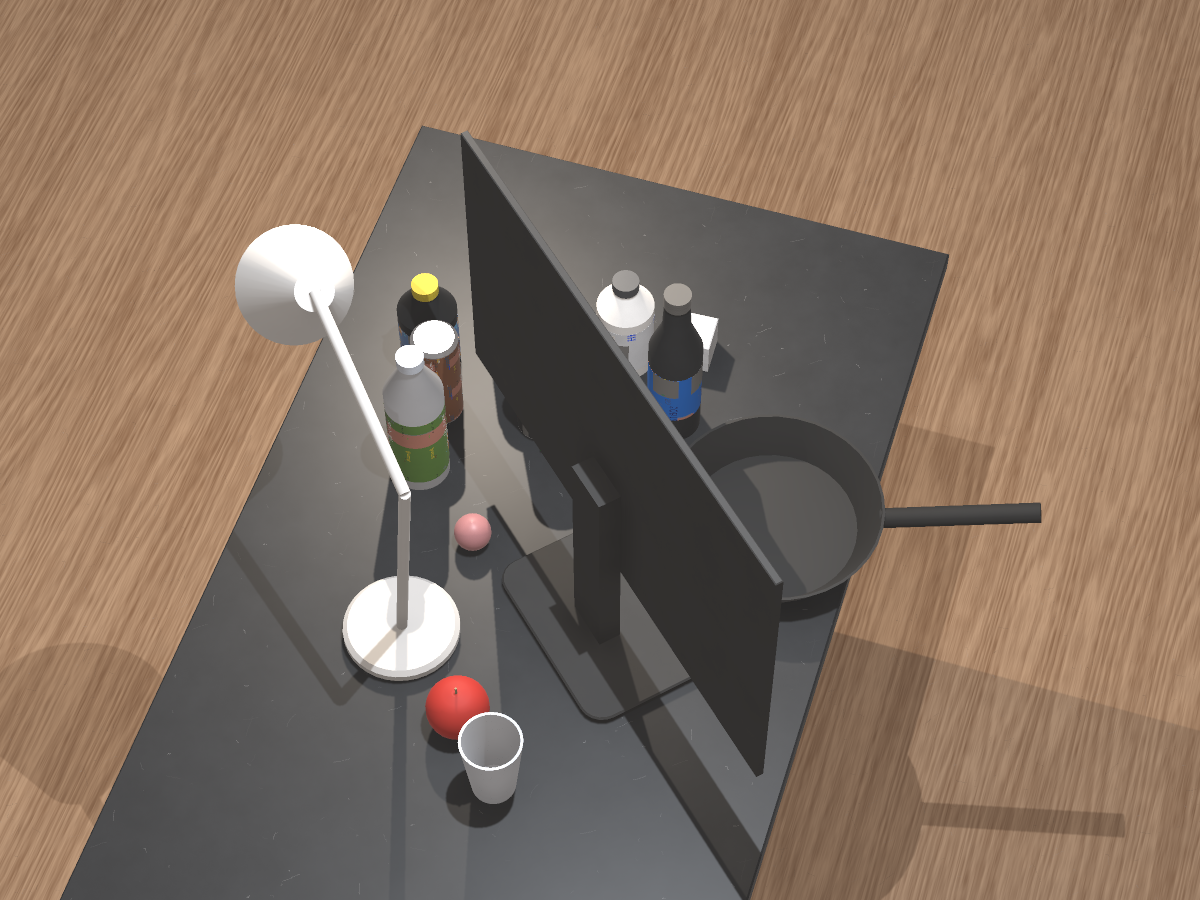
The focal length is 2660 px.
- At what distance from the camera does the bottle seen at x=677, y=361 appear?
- About 2.87 m from the camera.
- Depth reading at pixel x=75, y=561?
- It's about 3.83 m away.
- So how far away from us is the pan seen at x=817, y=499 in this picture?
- Roughly 2.94 m from the viewpoint.
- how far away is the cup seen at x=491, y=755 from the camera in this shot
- Around 2.75 m.
